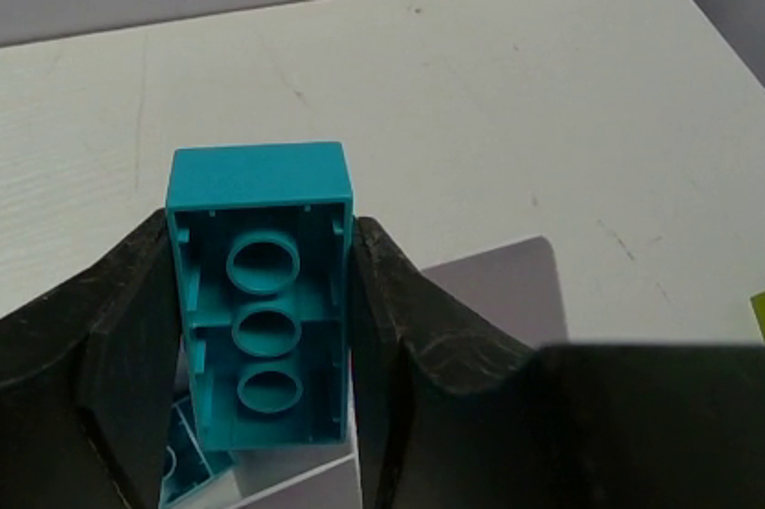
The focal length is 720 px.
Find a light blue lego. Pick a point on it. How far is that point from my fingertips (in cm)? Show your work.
Where the fingertips would meet: at (267, 231), depth ≈ 14.9 cm
Light blue lego: at (260, 215), depth ≈ 13.3 cm
Ahead = object depth − fingertip depth = 13.3 − 14.9 = -1.6 cm
Right of the fingertips ≈ -0.1 cm
Down from the fingertips ≈ -0.5 cm
Straight-line distance = √(ahead² + right² + down²) = √((-1.6)² + (-0.1)² + (-0.5)²) = 1.7 cm
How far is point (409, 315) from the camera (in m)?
0.091
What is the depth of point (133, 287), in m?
0.101
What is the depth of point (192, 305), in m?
0.135
